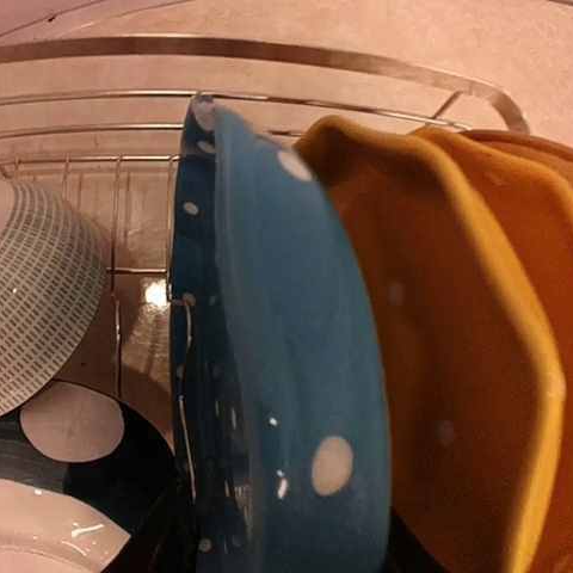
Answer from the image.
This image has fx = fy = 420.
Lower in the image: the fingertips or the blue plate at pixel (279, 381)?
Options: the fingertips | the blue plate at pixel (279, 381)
the fingertips

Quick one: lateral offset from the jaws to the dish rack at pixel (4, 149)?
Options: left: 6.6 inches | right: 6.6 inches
left: 6.6 inches

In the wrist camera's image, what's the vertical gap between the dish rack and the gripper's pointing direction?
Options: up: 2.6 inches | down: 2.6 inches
up: 2.6 inches

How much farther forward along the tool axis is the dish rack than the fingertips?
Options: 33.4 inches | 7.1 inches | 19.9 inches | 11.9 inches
7.1 inches

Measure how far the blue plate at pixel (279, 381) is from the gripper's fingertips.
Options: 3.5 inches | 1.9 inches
1.9 inches

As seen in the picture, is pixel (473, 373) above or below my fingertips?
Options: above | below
above

